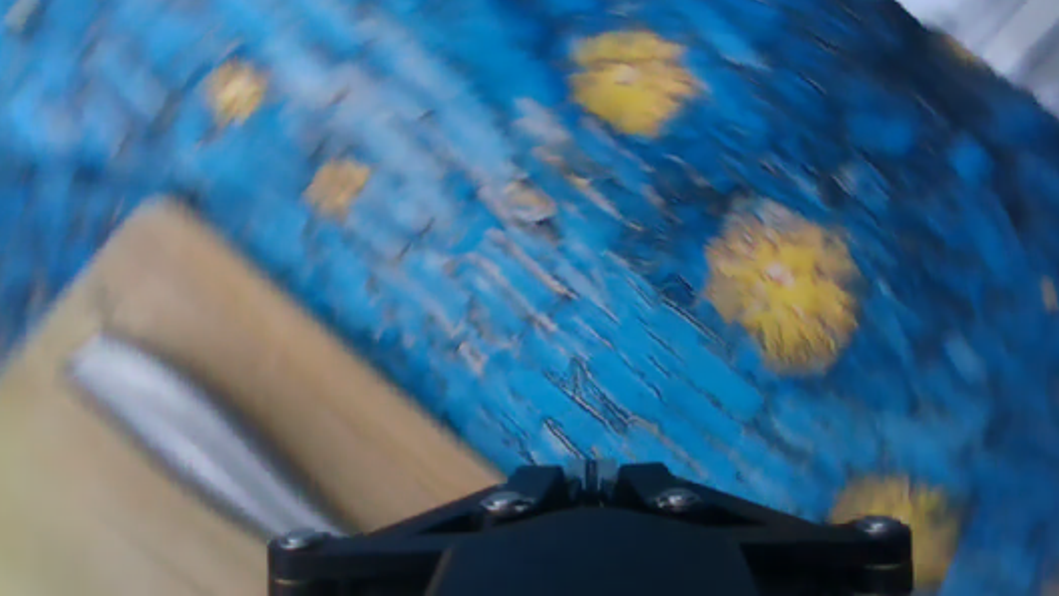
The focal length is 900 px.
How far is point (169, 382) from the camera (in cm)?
31.9
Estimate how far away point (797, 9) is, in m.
0.364
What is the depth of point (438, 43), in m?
0.359
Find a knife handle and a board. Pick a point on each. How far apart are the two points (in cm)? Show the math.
Knife handle: at (173, 420), depth: about 31.7 cm
Board: at (63, 476), depth: about 33.6 cm
Gap across the image: about 5.6 cm
Depth gap = 33.6 - 31.7 = 1.9 cm
Distance = sqrt(gap across the image^2 + depth gap^2) = sqrt(5.6^2 + 1.9^2) = 5.9 cm
